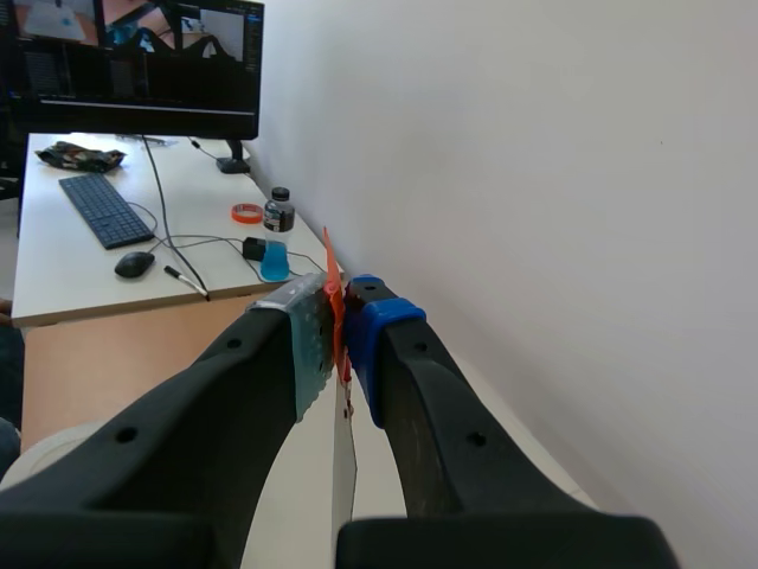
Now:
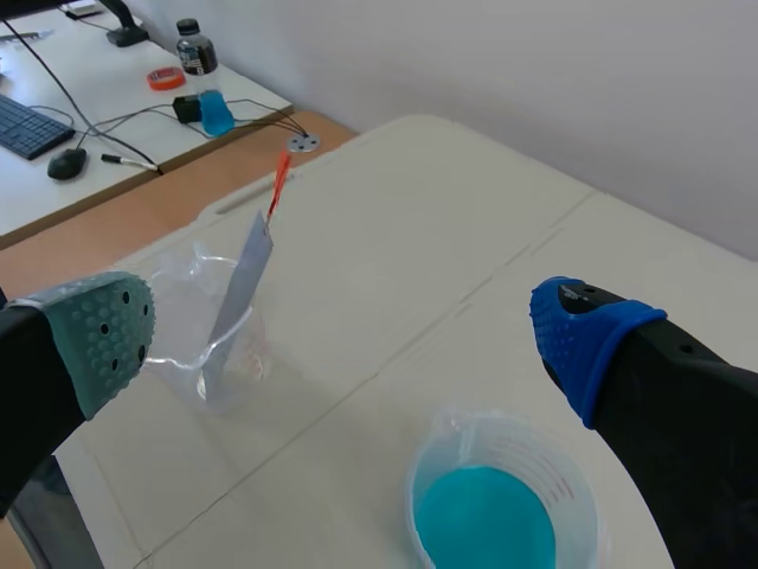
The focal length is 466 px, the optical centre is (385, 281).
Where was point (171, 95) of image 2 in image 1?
[245, 231]
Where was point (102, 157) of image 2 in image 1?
[165, 267]
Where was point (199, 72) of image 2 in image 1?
[275, 229]
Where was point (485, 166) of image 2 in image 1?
hidden
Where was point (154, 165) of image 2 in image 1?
[205, 290]
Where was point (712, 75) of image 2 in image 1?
[707, 415]
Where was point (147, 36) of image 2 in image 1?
[248, 170]
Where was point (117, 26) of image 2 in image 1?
[228, 156]
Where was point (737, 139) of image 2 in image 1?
[724, 481]
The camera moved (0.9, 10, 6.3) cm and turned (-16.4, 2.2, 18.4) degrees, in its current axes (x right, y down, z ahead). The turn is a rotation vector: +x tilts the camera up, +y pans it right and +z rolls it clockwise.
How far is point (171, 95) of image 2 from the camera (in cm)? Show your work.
In image 1: (245, 231)
Lens distortion: small
Without the rotation = (245, 231) rotated by (16.4, -2.2, -18.4) degrees = (185, 144)
Parallax in y = 144 − 95 = 49 px
Pixels from centre = 144 − 281 = -137 px
Depth = (focal length × move down − pixels from centre × move ahead) ÷ parallax = (466 × 10 − (-137) × 6.3) ÷ 49 = (4660 − (-863.1)) ÷ 49 = 5523.1 ÷ 49 = 112.7 cm
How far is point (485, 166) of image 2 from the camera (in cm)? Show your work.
In image 1: hidden, so can't triangulate
Estimated depth ≈ 55.1 cm
